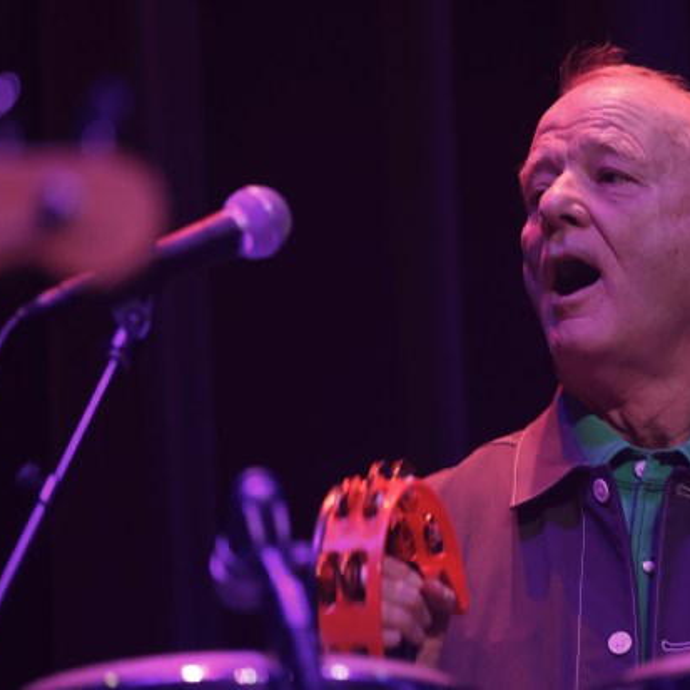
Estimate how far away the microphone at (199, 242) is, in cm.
407.9
